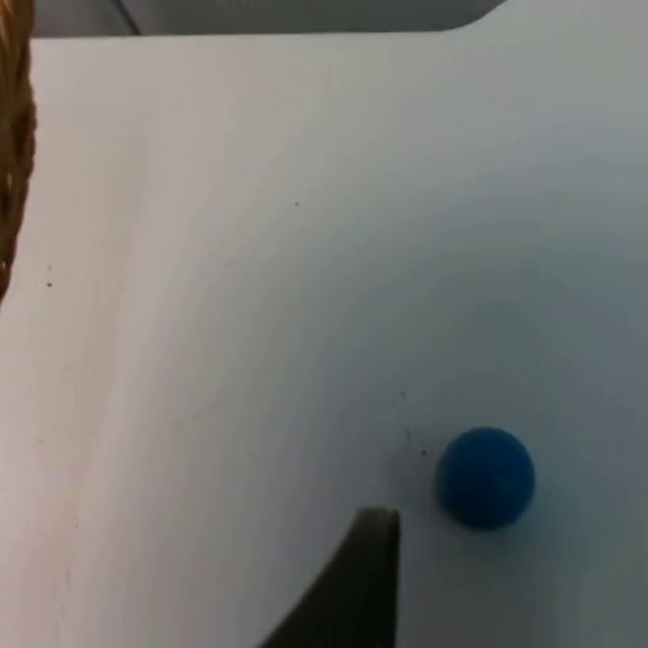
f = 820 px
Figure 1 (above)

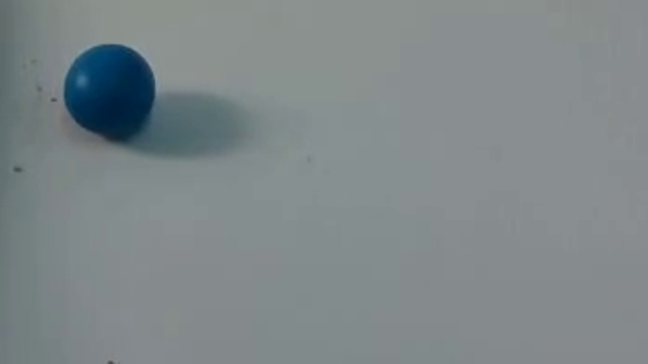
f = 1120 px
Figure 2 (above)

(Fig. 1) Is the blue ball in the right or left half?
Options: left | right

right

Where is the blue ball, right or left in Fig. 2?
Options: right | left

left

